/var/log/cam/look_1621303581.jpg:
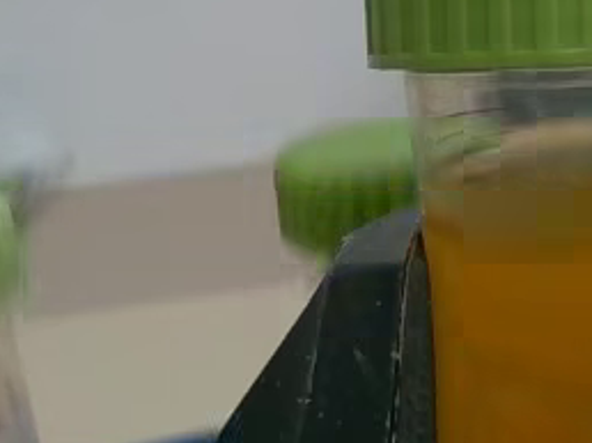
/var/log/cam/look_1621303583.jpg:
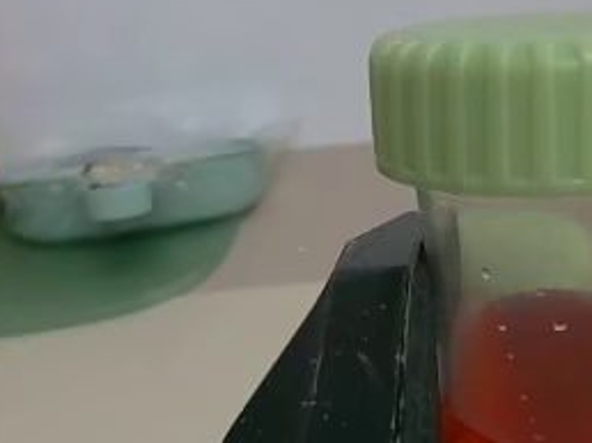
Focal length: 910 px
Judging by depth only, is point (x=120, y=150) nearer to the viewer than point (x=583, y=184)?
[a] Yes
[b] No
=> b
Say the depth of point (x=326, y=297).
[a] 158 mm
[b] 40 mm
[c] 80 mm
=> c
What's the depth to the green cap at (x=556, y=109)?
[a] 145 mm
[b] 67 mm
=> b
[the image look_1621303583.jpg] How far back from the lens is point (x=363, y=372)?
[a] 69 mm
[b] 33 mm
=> a
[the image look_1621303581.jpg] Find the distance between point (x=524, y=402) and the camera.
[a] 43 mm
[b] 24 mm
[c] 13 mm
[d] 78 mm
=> d
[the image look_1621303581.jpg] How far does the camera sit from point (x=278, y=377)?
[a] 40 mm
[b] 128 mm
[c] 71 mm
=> c
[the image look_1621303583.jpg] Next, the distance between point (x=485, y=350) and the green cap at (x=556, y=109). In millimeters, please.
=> 25 mm
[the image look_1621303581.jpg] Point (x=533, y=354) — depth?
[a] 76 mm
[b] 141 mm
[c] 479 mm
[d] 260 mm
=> a
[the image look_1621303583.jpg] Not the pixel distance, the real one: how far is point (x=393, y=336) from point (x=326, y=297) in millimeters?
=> 9 mm
